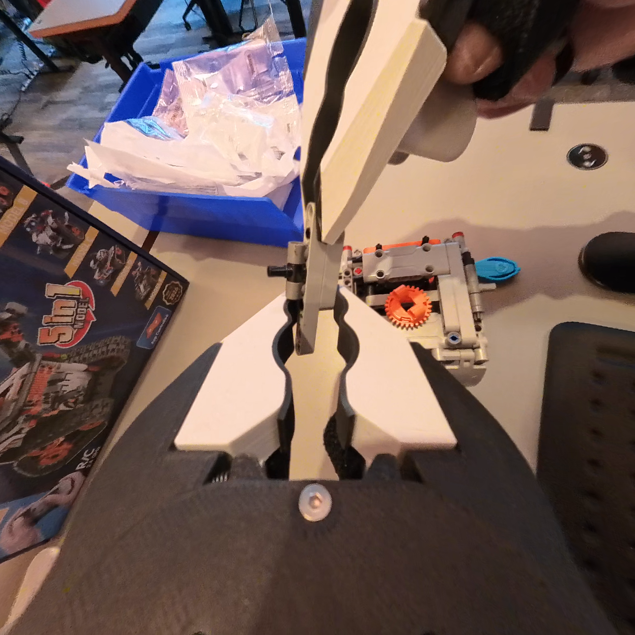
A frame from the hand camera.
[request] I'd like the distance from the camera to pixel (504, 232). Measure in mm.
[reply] 279
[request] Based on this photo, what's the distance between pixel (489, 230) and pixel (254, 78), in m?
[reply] 0.323
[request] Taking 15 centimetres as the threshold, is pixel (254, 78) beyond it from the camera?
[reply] Yes
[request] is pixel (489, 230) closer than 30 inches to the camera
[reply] Yes
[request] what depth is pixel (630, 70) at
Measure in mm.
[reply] 122
